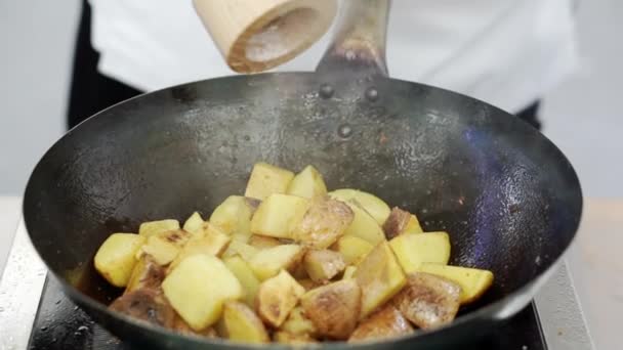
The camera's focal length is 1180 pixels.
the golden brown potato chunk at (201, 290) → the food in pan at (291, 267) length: 6.8 centimeters
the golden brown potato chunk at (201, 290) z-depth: 60.8 centimeters
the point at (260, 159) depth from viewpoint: 75.7 centimeters
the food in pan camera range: 65.8 centimeters
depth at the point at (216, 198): 75.1 centimeters
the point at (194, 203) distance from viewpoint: 74.4 centimeters
